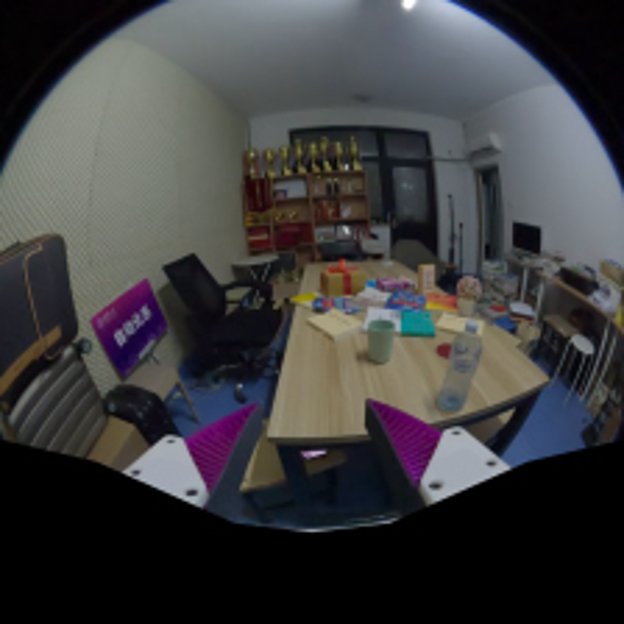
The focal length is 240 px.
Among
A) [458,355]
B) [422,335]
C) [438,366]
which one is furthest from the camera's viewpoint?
[422,335]

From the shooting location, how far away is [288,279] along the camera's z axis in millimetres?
3231

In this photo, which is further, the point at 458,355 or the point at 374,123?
the point at 374,123

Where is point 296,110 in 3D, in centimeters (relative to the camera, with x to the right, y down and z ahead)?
(-27.2, -323.1, 289.1)

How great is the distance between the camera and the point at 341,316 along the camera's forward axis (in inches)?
38.38

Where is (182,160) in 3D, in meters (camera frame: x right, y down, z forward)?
(-1.179, -1.354, 1.627)

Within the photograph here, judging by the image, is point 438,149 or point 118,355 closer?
point 118,355

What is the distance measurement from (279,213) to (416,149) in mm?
2543

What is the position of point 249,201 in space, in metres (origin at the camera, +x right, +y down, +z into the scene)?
(-0.969, -1.640, 3.330)

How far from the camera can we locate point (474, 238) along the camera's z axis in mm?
3524

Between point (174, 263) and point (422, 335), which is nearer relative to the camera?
point (422, 335)

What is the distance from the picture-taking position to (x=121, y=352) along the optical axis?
107.9 cm

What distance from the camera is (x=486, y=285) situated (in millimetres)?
2295

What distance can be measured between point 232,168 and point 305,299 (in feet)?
8.75

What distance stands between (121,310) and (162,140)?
136.5 cm

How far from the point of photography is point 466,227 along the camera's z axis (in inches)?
136.50

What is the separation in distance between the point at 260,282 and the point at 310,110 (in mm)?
3196

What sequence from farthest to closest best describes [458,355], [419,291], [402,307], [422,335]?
[419,291] > [402,307] > [422,335] > [458,355]

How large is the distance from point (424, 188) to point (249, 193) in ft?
9.23

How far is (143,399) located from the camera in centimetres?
84.3

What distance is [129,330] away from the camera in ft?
3.89

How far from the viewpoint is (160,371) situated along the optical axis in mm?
1175

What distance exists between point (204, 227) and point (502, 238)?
13.300 ft
